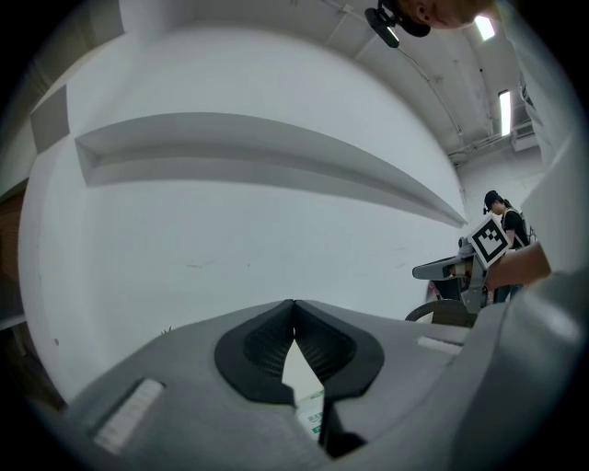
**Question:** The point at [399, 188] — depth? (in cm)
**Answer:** 84.5 cm

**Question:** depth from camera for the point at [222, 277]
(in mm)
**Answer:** 422 mm

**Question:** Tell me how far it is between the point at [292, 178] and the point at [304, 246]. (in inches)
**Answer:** 11.3 in

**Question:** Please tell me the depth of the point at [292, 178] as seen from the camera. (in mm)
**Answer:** 554 mm

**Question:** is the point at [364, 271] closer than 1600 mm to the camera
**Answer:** yep

